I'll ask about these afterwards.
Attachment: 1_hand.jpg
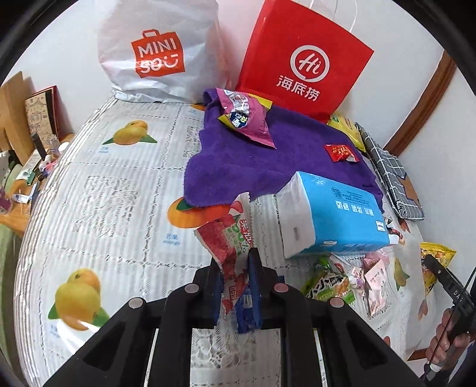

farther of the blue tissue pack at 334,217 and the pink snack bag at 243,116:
the pink snack bag
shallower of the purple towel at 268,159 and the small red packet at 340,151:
the purple towel
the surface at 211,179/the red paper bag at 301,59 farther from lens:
the red paper bag at 301,59
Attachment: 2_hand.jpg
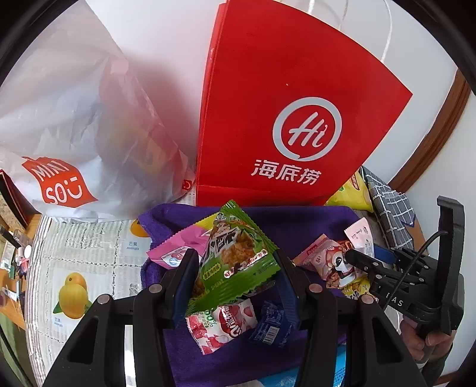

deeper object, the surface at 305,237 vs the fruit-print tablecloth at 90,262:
the surface at 305,237
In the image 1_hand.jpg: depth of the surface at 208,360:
115 mm
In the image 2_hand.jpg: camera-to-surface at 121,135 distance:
130 mm
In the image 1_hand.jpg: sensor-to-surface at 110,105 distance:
265 mm
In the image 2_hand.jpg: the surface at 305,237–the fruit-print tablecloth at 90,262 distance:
323 mm
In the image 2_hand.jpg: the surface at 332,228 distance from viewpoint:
293 mm
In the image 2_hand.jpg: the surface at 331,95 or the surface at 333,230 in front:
the surface at 331,95
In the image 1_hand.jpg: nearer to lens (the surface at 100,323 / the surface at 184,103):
the surface at 100,323
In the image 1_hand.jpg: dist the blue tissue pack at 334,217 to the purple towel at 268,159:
142 mm
